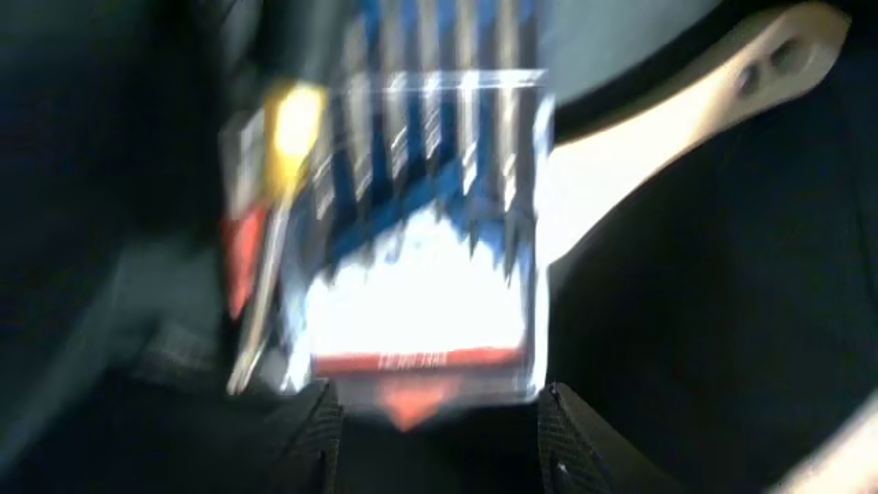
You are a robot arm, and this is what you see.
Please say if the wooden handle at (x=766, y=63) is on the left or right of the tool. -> right
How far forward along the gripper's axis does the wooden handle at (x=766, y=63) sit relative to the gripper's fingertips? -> approximately 6.7 cm
